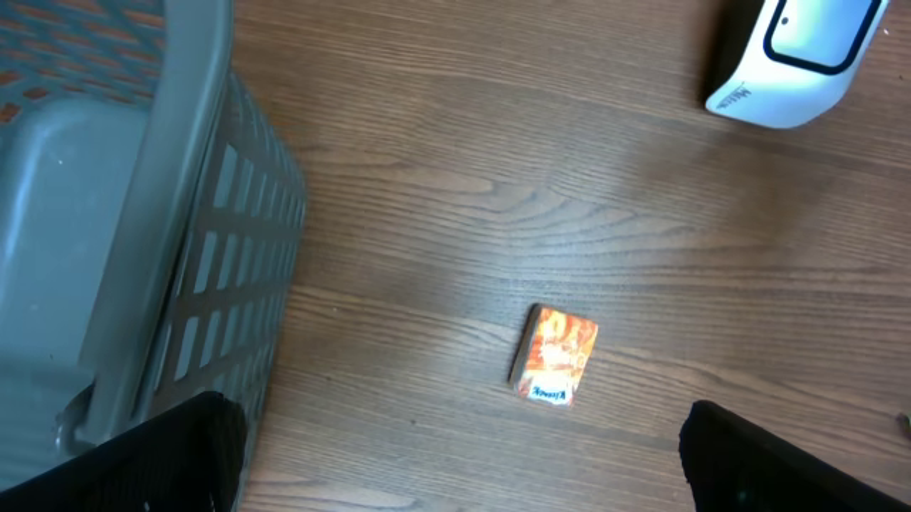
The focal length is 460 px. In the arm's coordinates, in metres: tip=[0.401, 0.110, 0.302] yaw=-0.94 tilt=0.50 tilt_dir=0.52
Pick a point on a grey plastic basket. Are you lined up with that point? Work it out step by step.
Grey plastic basket: at (153, 199)
Where the gripper would land: (434, 311)
Gap right in the image ≈ -0.075 m
Gap up in the image ≈ 0.048 m
Image right, in the arm's axes = (cos(yaw), sin(yaw)) = (cos(-0.94), sin(-0.94)) = (0.590, -0.808)
Image up, in the arm's axes = (-sin(yaw), cos(yaw)) = (0.808, 0.590)
Move = gap right × image right + gap up × image up = -0.075 × (0.590, -0.808) + 0.048 × (0.808, 0.590) = (-0.005, 0.089) m
Goal = tip + move = (0.401, 0.110) + (-0.005, 0.089) = (0.396, 0.199) m
Length of the move = √((-0.005)² + 0.089²) = 0.089 m
Lined up (within 0.02 m)? 0.089 ≥ 0.02, so no
